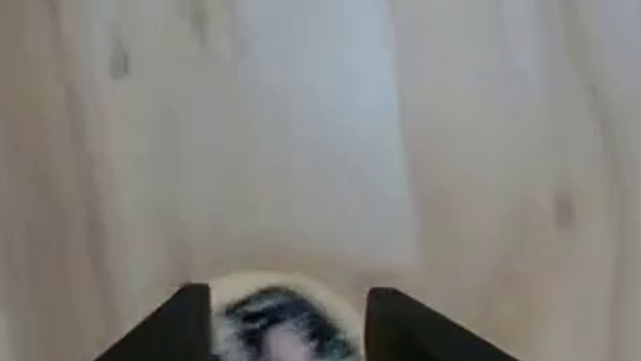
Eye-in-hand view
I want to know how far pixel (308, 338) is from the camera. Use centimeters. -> 18.3 centimeters.
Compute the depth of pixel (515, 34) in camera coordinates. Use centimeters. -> 21.5 centimeters.
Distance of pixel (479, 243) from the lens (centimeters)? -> 21.8 centimeters.
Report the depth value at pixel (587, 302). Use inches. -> 8.8 inches.
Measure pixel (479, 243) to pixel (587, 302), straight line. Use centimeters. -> 3.8 centimeters.
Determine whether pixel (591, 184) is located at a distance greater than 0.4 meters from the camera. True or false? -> False.
